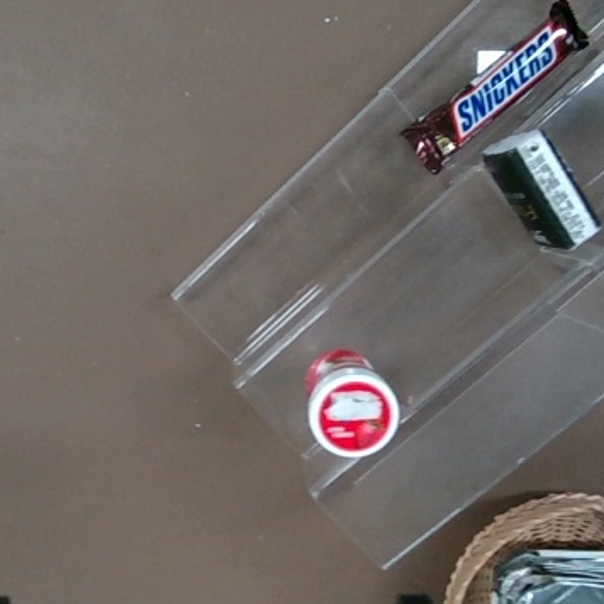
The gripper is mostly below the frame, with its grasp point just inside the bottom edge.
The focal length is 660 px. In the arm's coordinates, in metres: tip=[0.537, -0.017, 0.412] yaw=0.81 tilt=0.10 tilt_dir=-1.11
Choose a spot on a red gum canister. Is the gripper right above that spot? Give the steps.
Red gum canister: pixel (352, 401)
Going straight down, the gripper lands at: (256, 328)
Error right in the image: about 0.062 m
Error up in the image: about -0.019 m
Image right, in the arm's axes = (cos(yaw), sin(yaw)) = (cos(0.81), sin(0.81)) = (0.689, 0.724)
Image up, in the arm's axes = (-sin(yaw), cos(yaw)) = (-0.724, 0.689)
Move = error right * image right + error up * image up = 0.062 * (0.689, 0.724) + (-0.019) * (-0.724, 0.689) = (0.056, 0.032) m
New position = tip + move = (0.537, -0.017) + (0.056, 0.032) = (0.593, 0.015) m
Length of the move = sqrt(0.056^2 + 0.032^2) = 0.064 m
Lined up (within 0.02 m)? 0.064 >= 0.02, so no
